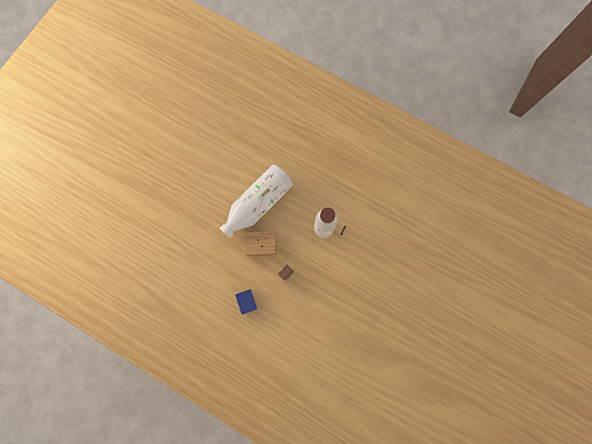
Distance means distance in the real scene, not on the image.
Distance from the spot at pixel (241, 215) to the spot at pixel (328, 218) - 20.1 cm
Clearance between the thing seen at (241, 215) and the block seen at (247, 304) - 12.2 cm
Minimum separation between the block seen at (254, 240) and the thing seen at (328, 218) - 8.9 cm
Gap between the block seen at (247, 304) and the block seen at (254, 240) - 7.6 cm
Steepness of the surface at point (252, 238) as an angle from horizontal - 1°
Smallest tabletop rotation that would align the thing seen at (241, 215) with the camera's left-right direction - 46°
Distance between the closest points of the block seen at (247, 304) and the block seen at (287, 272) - 6.9 cm
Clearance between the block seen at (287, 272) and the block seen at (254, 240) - 3.5 cm
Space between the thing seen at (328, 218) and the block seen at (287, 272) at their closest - 9.7 cm
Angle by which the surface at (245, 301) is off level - 0°
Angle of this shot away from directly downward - 12°
